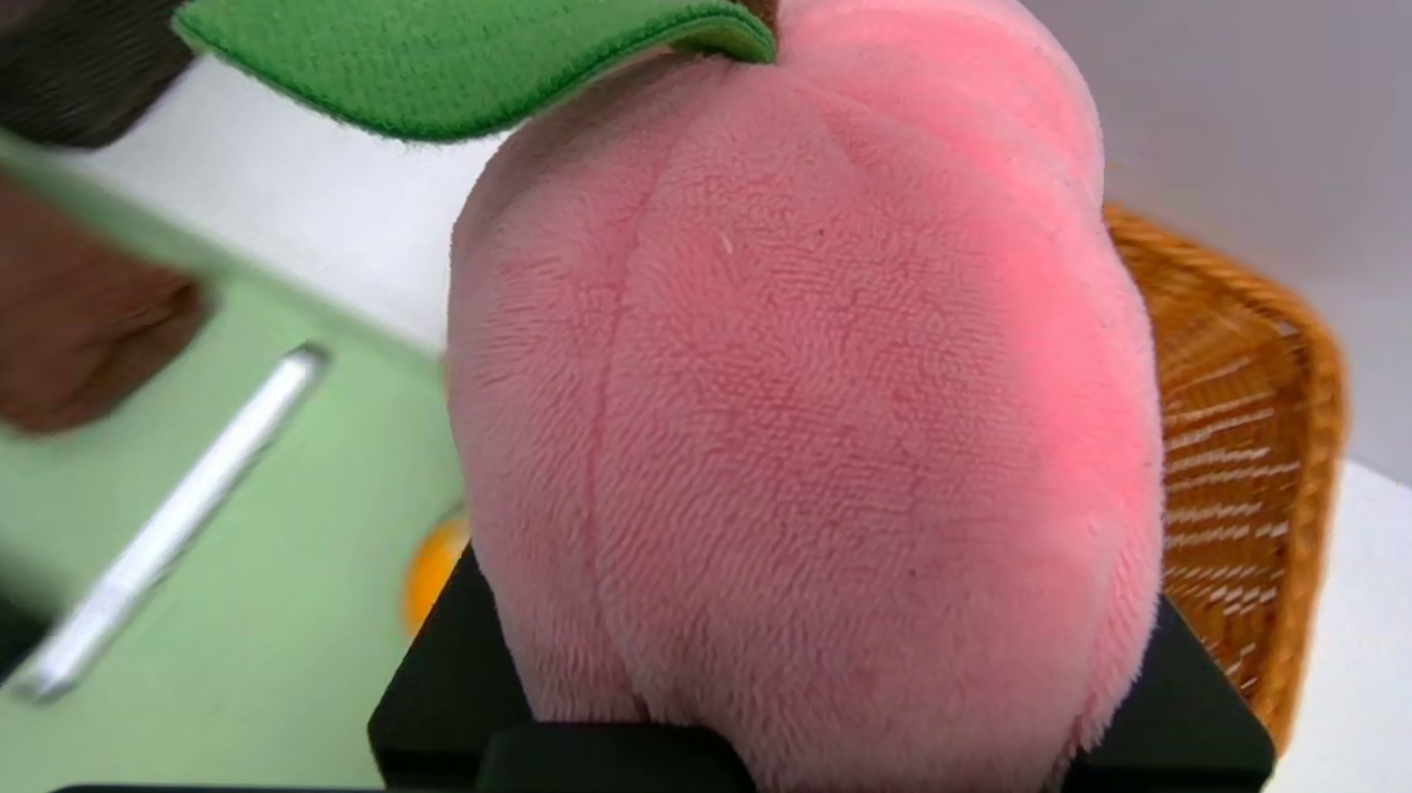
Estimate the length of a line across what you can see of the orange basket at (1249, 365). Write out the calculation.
True size ≈ 16.9 cm
Edge pixels: (1218, 255), (1291, 720)
Apparent size = sqrt((1291 - 1218)^2 + (720 - 255)^2) = 471 px
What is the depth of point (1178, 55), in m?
0.25
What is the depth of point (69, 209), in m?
0.36
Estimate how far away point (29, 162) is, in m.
0.36
